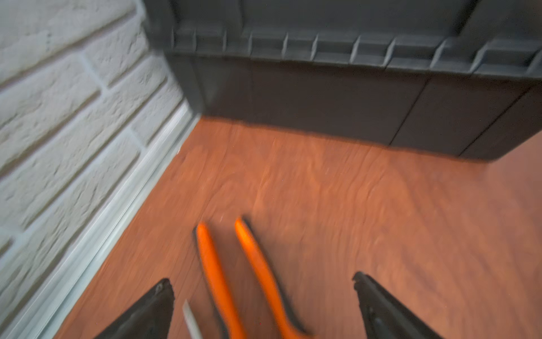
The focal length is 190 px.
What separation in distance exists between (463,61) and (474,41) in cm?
1.3

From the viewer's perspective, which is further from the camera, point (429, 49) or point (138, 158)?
point (138, 158)

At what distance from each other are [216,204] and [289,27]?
0.588ft

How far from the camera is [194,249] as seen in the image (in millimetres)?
196

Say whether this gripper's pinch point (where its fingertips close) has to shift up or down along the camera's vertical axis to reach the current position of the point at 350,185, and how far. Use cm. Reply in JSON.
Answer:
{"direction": "up", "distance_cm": 3.9}

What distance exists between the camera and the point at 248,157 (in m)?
0.26

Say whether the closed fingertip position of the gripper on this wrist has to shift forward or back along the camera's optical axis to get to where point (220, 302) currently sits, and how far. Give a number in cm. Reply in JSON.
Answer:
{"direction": "forward", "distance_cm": 5.0}

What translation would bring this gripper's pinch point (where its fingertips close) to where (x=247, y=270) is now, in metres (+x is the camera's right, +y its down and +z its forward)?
(-0.018, 0.032, 0.080)

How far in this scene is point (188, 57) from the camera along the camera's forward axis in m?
0.21

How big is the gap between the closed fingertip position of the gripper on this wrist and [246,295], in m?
0.09

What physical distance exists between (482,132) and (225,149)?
0.28 m

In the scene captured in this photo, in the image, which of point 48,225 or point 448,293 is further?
point 48,225

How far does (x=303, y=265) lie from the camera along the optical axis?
0.567 feet

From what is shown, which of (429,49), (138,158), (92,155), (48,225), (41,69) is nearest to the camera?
(429,49)

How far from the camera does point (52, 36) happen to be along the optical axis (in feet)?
0.59

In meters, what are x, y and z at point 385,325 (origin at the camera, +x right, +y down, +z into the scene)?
(0.046, 0.054, 0.073)

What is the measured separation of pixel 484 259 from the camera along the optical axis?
0.17 m

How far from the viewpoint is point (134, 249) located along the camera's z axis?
0.20 meters

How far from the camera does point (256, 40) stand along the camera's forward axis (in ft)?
0.56

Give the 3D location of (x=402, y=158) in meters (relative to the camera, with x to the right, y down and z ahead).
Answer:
(0.167, -0.019, 0.235)

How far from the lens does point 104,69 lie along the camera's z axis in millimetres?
227

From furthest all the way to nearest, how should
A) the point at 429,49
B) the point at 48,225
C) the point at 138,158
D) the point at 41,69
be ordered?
the point at 138,158 > the point at 48,225 > the point at 41,69 > the point at 429,49

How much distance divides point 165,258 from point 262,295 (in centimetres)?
10.5

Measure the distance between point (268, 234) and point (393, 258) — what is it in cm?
11.7

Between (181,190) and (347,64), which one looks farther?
(181,190)

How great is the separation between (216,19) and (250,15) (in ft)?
0.11

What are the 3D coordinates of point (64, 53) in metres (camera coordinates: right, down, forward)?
(-0.202, -0.114, 0.190)
